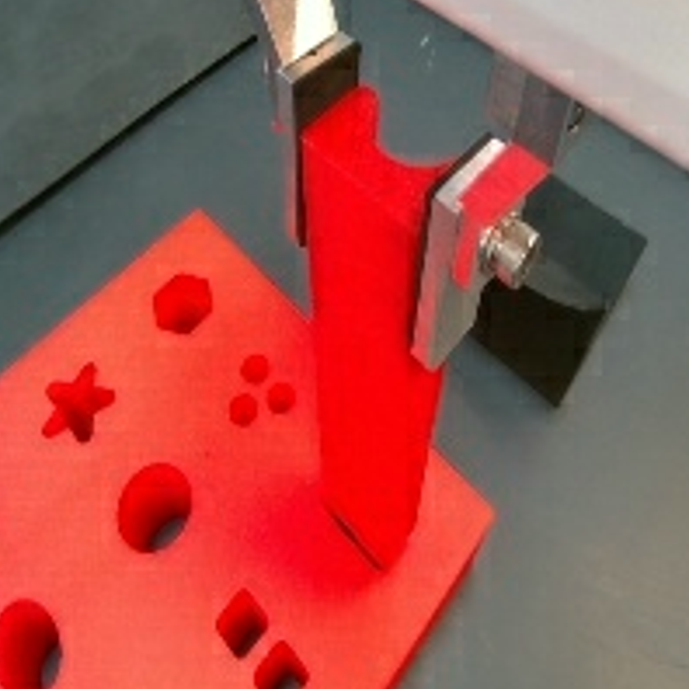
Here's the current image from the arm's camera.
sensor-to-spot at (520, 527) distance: 305mm.
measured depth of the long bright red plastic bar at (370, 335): 144mm.
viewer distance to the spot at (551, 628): 280mm.
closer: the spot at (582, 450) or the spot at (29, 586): The spot at (29, 586).
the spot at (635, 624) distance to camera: 281mm.
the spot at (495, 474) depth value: 320mm.
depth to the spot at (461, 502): 259mm.
